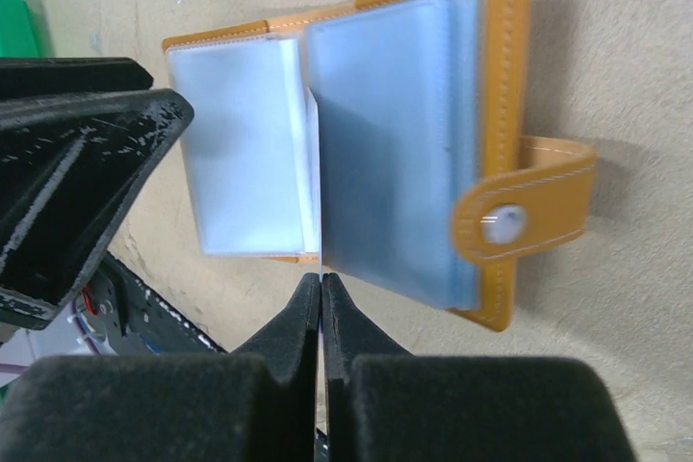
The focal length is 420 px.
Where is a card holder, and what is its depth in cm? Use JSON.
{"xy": [511, 188], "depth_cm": 10.1}
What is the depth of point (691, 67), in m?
0.096
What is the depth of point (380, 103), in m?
0.129
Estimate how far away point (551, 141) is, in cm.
11.0
